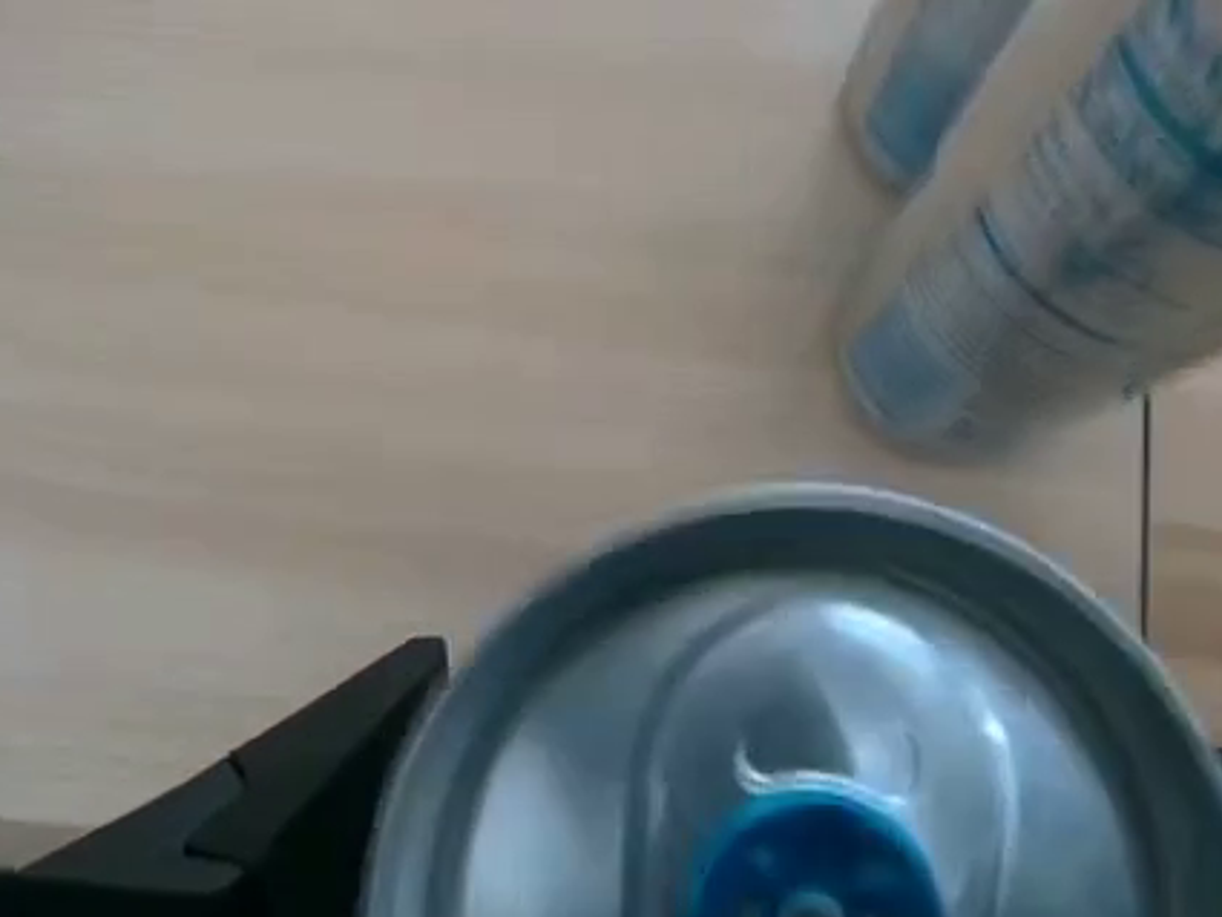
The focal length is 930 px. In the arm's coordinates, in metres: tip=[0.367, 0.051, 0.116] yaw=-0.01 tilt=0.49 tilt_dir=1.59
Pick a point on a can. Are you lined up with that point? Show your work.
Can: at (832, 708)
Spot straight below the gripper: (719, 676)
Gap right in the image ~ 0.005 m
Gap up in the image ~ 0.000 m
Image right, in the arm's axes = (cos(yaw), sin(yaw)) = (cos(-0.01), sin(-0.01)) = (1.000, -0.010)
Image up, in the arm's axes = (-sin(yaw), cos(yaw)) = (0.010, 1.000)
Move = gap right * image right + gap up * image up = 0.005 * (1.000, -0.010) + 0.000 * (0.010, 1.000) = (0.005, 0.000) m
Goal = tip + move = (0.367, 0.051) + (0.005, 0.000) = (0.372, 0.051) m
Length of the move = sqrt(0.005**2 + 0.000**2) = 0.005 m
Lined up (within 0.02 m)? 0.005 < 0.02, so yes
